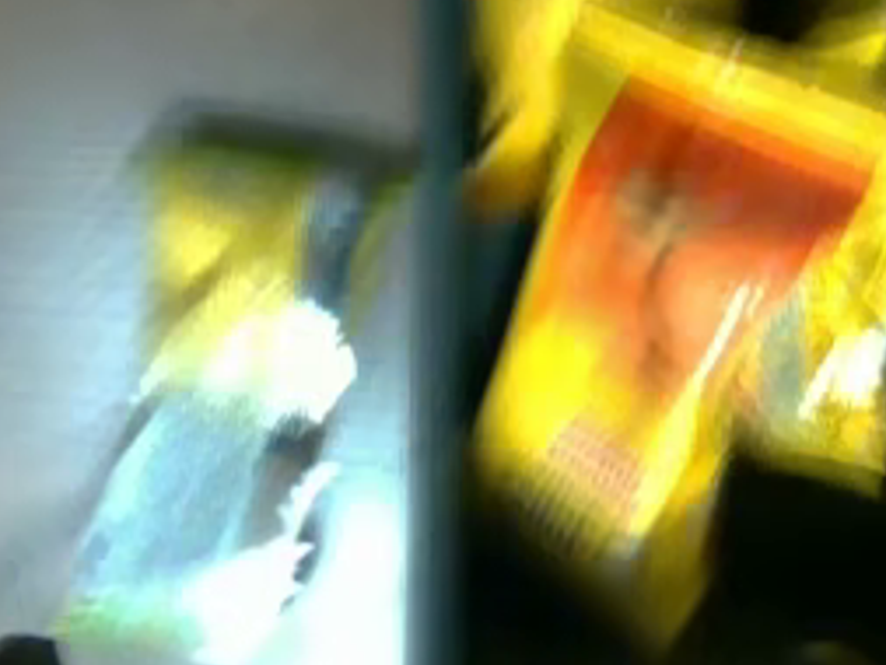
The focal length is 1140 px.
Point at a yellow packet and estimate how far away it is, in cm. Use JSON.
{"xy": [723, 148], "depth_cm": 19.5}
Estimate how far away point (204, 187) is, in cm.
23.9
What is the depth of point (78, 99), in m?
0.240
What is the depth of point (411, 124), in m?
0.241
